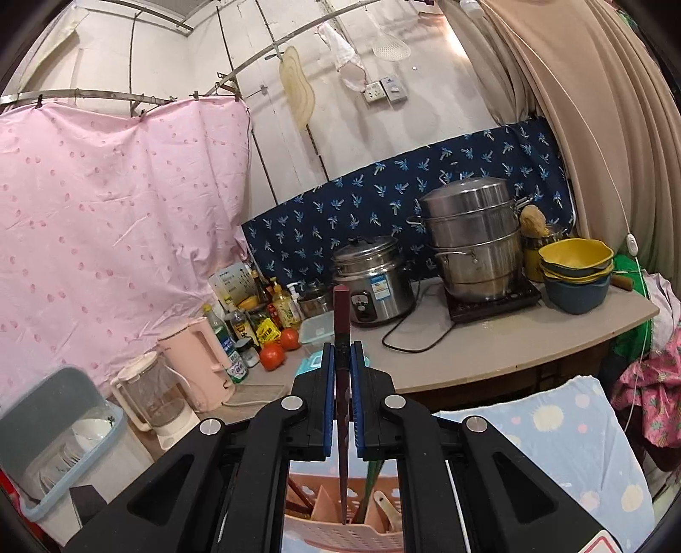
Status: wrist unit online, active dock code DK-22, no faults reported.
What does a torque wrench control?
How tightly a fastener is turned
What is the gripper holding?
The gripper is holding a long, thin, dark reddish-brown stick upright between its jaws.
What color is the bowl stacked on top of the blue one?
Yellow
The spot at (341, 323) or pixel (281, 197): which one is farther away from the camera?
Pixel (281, 197)
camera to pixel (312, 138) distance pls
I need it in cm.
107.0 cm
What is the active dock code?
The active dock code is DK-22.
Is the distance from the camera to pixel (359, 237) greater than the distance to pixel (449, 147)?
Yes
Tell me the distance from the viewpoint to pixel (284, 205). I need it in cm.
110.3 cm
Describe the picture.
A black gripper holds a dark stick over a pink basket, in front of a kitchen counter with steel pots, a cooker, bottles, tomatoes and bowls, with curtains around it.
